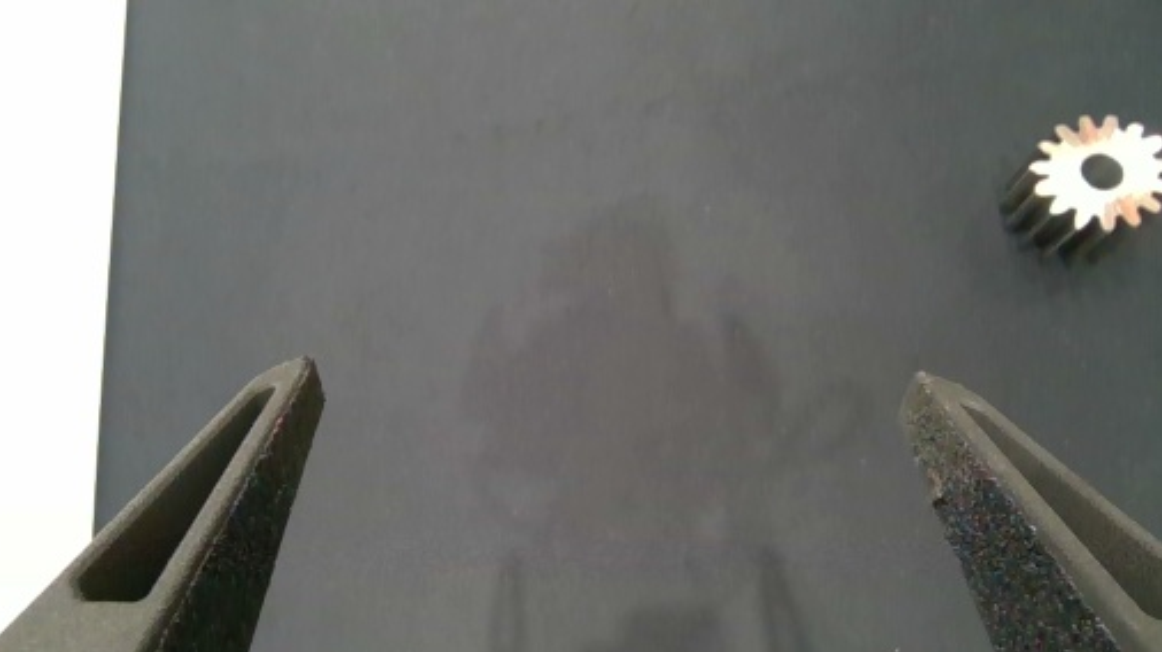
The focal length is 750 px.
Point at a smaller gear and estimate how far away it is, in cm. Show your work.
Position in the image: (1089, 184)
Edges: (1039, 148), (1140, 224)
Size in the image = sqrt((1140 - 1039)^2 + (224 - 148)^2) = 126 px
True size ≈ 4.8 cm
Distance = focal length * true size / size in the image = 750 * 4.8 / 126 = 28.6 cm
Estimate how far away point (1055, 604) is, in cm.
8.6
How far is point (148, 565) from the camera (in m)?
0.086
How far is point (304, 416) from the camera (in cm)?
11.9
